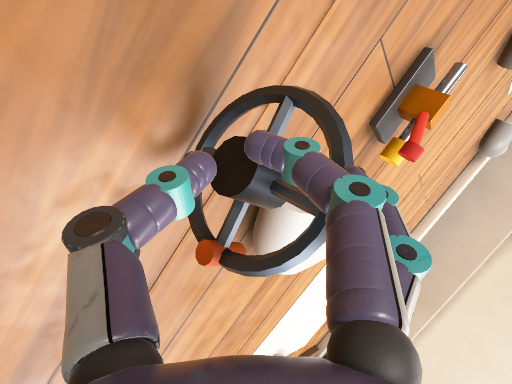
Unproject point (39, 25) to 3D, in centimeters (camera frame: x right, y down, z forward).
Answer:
(-9.9, -7.6, 12.1)

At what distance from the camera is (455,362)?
1.323m

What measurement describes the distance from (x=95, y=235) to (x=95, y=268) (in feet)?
0.040

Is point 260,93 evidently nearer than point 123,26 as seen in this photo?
No

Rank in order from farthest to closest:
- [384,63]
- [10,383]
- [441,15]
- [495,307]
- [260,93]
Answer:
1. [495,307]
2. [441,15]
3. [384,63]
4. [10,383]
5. [260,93]

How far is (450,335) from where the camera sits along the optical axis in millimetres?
1355

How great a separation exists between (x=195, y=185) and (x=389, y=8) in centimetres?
29.4

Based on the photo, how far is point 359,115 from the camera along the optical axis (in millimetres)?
348

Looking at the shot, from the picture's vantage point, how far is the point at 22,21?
0.384 ft

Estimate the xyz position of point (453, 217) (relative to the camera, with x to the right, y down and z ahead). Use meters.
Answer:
(1.058, 0.137, 1.412)

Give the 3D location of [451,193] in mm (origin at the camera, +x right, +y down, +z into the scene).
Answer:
(888, 7, 1197)

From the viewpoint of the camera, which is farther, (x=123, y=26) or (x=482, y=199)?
(x=482, y=199)

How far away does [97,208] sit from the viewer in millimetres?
82

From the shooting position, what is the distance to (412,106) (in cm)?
36.1

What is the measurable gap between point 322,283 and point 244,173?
2.154 ft

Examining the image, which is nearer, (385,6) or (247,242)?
(385,6)

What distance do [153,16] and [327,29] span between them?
15.3 centimetres

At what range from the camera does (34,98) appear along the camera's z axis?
134 mm

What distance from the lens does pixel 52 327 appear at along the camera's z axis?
0.223 meters

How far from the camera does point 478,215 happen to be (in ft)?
4.446

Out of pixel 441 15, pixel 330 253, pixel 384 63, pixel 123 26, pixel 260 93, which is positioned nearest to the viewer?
pixel 330 253

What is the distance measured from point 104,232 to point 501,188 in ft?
5.870

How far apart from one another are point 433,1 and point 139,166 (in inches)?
14.81
